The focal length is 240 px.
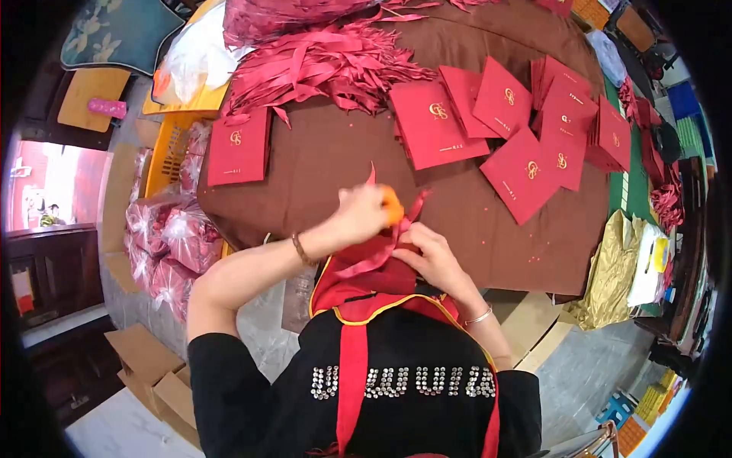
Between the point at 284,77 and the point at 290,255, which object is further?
the point at 284,77

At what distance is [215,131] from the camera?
15.27 inches

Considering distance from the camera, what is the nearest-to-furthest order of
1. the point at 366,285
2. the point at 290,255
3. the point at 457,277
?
the point at 290,255 → the point at 457,277 → the point at 366,285

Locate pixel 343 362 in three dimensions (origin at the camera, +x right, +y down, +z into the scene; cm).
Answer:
(-2.0, 11.7, 18.6)

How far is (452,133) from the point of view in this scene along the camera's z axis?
1.113 ft

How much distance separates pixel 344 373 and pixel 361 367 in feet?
0.05

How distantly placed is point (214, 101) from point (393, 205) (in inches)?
22.96

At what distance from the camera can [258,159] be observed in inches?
14.94

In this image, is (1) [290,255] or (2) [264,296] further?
(2) [264,296]

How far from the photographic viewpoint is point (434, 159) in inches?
13.48

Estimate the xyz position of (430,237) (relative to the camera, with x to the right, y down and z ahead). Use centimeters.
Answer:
(8.8, 0.7, 31.3)

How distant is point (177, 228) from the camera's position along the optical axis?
0.43 m

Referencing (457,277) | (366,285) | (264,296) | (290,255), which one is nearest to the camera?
(290,255)

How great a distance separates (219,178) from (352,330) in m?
0.38

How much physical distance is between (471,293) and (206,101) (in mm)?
781

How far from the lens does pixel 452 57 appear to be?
36.6cm

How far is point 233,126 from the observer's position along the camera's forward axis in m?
0.38

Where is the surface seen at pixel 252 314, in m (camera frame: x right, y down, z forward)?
(-0.562, 0.405, 1.016)

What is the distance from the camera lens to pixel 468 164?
1.277 feet

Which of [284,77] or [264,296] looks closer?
[284,77]

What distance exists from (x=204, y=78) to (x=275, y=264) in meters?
0.64

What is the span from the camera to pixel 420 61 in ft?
1.21

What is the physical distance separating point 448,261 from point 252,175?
36.3cm
